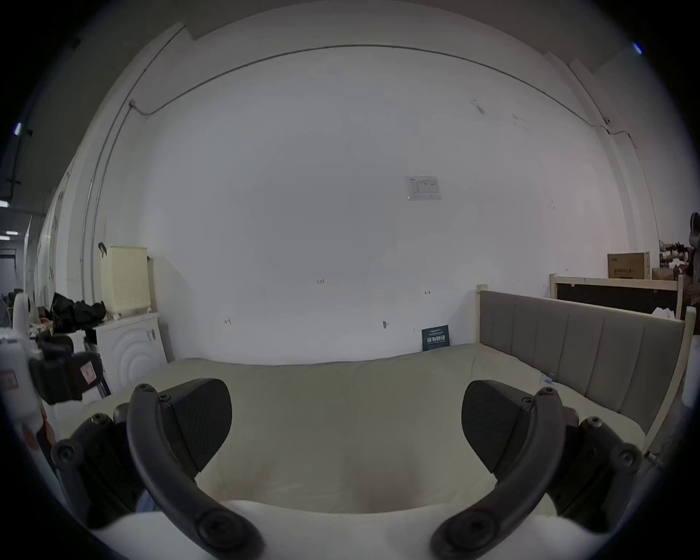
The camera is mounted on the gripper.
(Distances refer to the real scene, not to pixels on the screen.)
### Say how far the spot at <352, 281> is from the spot at <225, 331>. Tell me briefly.
Best guess: 88.6 centimeters.

### Say how far the spot at <179, 303> is from the spot at <286, 282>. Tell me briefly.
Best guess: 88.0 centimeters.

### Say how far the spot at <254, 390> is from the spot at <258, 370>. Tell me briefly.
Best guess: 24.5 centimeters.

